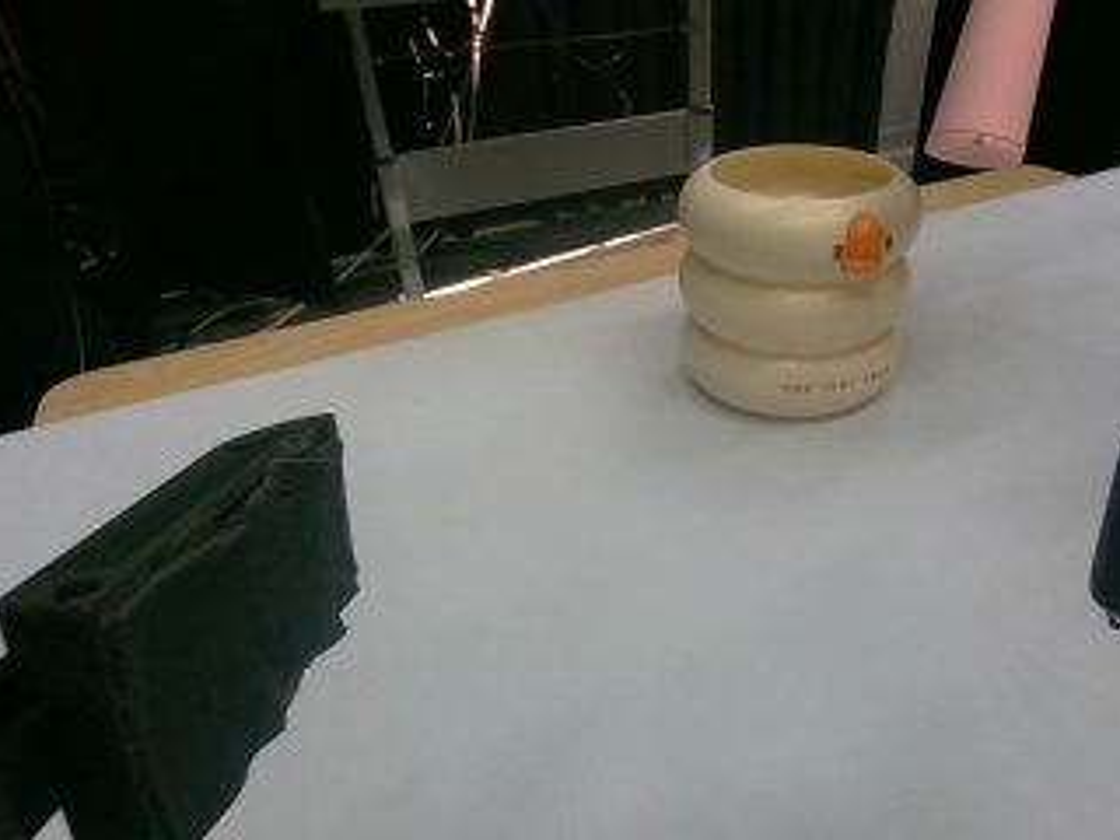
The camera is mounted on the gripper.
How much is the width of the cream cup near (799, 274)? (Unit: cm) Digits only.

9.6

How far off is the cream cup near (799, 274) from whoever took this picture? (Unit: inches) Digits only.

11.7

